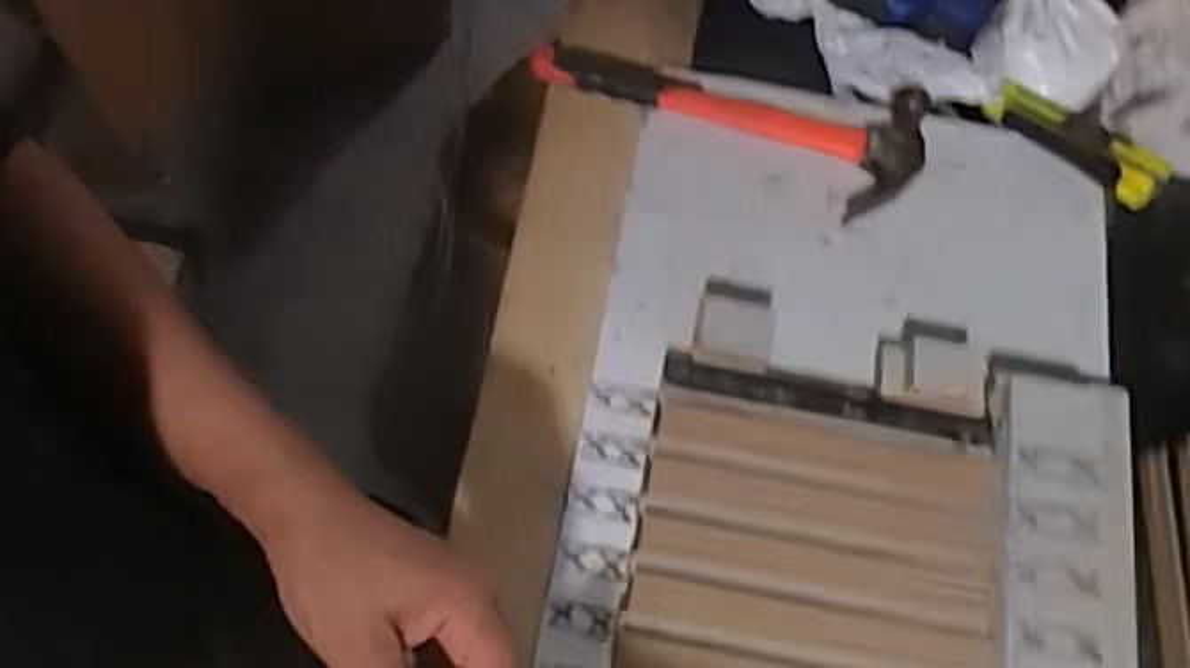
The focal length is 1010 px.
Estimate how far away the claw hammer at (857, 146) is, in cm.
65.7
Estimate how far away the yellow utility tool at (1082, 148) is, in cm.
64.6
